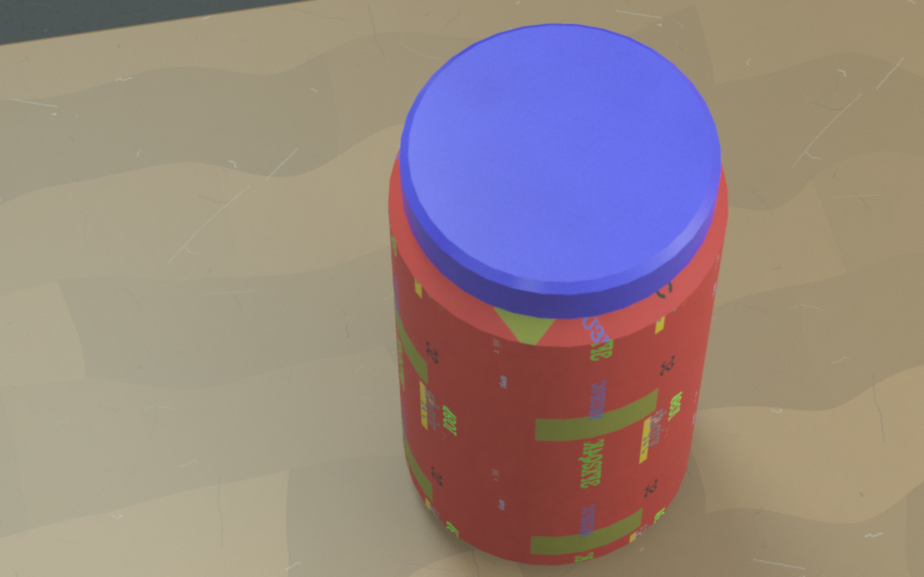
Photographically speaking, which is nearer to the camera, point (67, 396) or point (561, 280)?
point (561, 280)

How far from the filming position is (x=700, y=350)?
608 millimetres

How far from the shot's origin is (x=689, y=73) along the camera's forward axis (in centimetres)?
75.0

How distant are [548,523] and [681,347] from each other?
7.8 cm

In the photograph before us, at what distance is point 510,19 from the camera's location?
0.760 meters

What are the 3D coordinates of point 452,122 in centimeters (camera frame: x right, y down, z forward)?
(-0.2, -3.7, 56.6)

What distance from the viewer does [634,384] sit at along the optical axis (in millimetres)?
585

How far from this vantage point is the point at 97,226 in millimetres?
725

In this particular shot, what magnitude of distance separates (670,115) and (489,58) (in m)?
0.043

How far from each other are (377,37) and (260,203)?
67 mm

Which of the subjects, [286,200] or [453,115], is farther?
[286,200]

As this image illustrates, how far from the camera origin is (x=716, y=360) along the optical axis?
702 millimetres

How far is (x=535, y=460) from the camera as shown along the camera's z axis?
0.611 meters

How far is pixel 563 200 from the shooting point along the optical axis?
0.555 metres

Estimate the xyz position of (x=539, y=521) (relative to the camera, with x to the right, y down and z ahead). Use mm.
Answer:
(20, 59, 642)

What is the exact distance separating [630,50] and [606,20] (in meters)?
0.186

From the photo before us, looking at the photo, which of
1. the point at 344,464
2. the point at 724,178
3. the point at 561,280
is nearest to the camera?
the point at 561,280

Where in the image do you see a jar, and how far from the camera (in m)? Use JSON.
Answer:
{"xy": [554, 288], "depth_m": 0.546}
